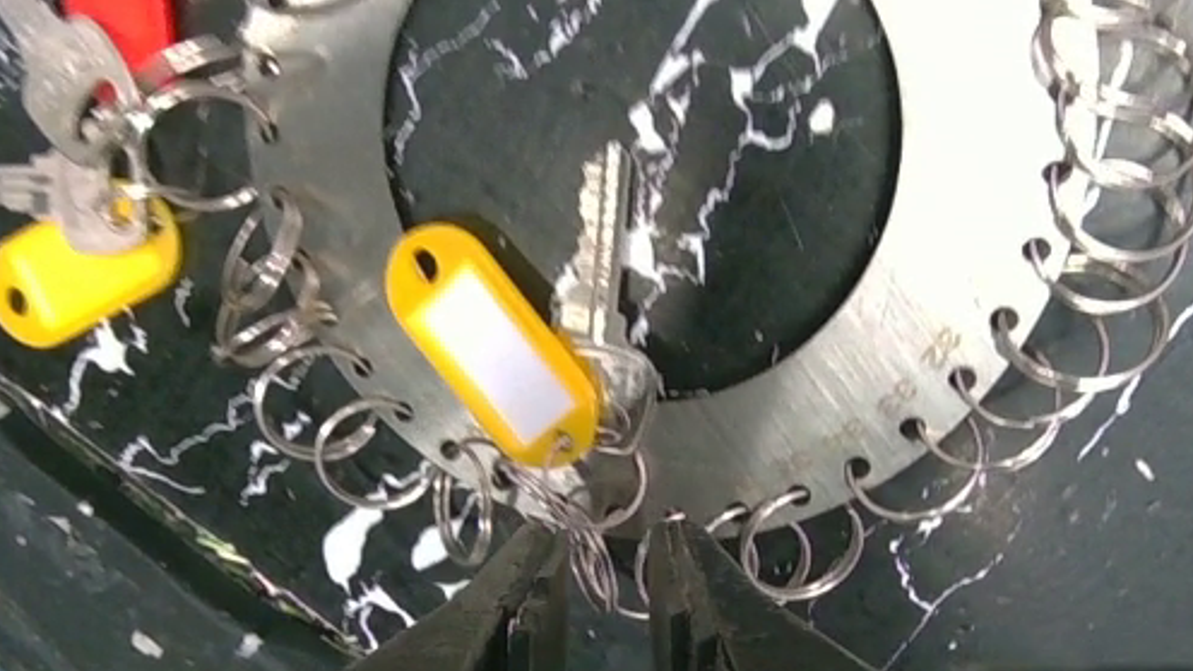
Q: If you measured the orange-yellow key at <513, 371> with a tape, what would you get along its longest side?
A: 5.0 centimeters
